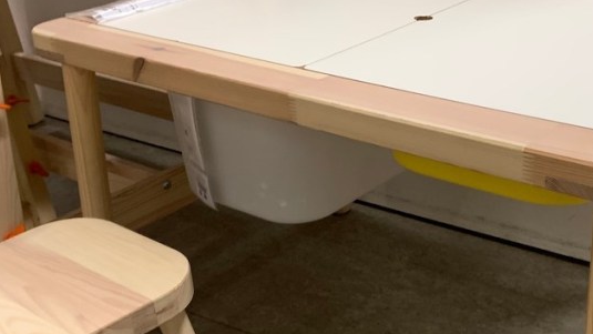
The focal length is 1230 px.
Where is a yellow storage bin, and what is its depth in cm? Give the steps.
Location: (483, 181)
Endpoints: (392, 154), (583, 202)
Apparent size = √((583 - 392)² + (202 - 154)²) = 197 px
Real size ≈ 23.4 cm
Depth = focal length · real size / apparent size = 1230 · 23.4 / 197 = 146.1 cm
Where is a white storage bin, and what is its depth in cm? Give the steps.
Location: (275, 164)
Endpoints: (180, 142), (384, 182)
Apparent size = √((384 - 180)² + (182 - 142)²) = 208 px
Real size ≈ 25.6 cm
Depth = focal length · real size / apparent size = 1230 · 25.6 / 208 = 151.4 cm
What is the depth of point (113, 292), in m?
1.388
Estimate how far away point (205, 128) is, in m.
1.518
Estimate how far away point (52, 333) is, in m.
1.323
